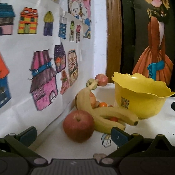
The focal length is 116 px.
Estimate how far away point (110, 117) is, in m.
0.300
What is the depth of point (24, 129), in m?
0.174
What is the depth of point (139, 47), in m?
0.709
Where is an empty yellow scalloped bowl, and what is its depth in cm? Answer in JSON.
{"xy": [141, 97], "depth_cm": 25.4}
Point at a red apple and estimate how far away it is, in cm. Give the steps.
Position in the image: (78, 125)
Opposite edges: (68, 114), (90, 137)
Apparent span = sqrt((90 - 68)**2 + (137 - 114)**2) = 32 px
True span ~ 6.7 cm
Distance = focal length * true span / apparent span = 116 * 6.7 / 32 = 24.3 cm
